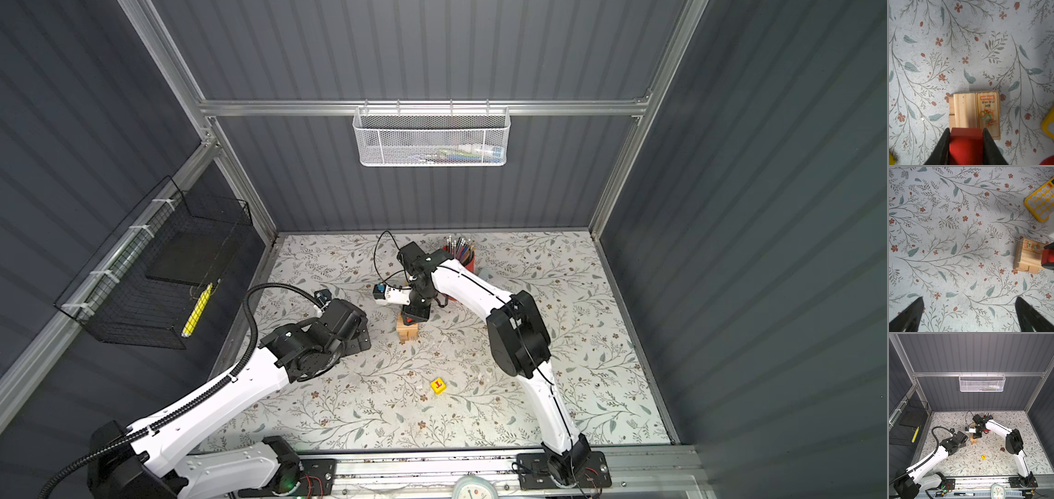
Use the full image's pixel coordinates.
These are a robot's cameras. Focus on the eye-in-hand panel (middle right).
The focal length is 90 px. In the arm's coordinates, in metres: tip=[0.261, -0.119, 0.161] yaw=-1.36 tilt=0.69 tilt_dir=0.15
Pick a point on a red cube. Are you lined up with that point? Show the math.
Red cube: pixel (1050, 258)
Going straight down, the gripper lands at: (965, 284)
Offset right in the picture ≈ 0.164 m
Offset up in the picture ≈ 0.053 m
Picture right, in the arm's axes = (cos(yaw), sin(yaw)) = (cos(-1.36), sin(-1.36)) = (0.209, -0.978)
Picture up, in the arm's axes = (-sin(yaw), cos(yaw)) = (0.978, 0.209)
Move = offset right × picture right + offset up × picture up = 0.164 × (0.209, -0.978) + 0.053 × (0.978, 0.209) = (0.086, -0.149) m
New position = tip + move = (0.261, -0.119) + (0.086, -0.149) = (0.347, -0.268) m
Length of the move = √(0.086² + (-0.149)²) = 0.172 m
Lined up (within 0.02 m)? 0.172 ≥ 0.02, so no
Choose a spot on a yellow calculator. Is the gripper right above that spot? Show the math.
Yellow calculator: pixel (1047, 198)
Going straight down, the gripper lands at: (965, 284)
Offset right in the picture ≈ 0.252 m
Offset up in the picture ≈ 0.236 m
Picture right, in the arm's axes = (cos(yaw), sin(yaw)) = (cos(-1.36), sin(-1.36)) = (0.209, -0.978)
Picture up, in the arm's axes = (-sin(yaw), cos(yaw)) = (0.978, 0.209)
Move = offset right × picture right + offset up × picture up = 0.252 × (0.209, -0.978) + 0.236 × (0.978, 0.209) = (0.283, -0.197) m
New position = tip + move = (0.261, -0.119) + (0.283, -0.197) = (0.544, -0.316) m
Length of the move = √(0.283² + (-0.197)²) = 0.345 m
Lined up (within 0.02 m)? 0.345 ≥ 0.02, so no
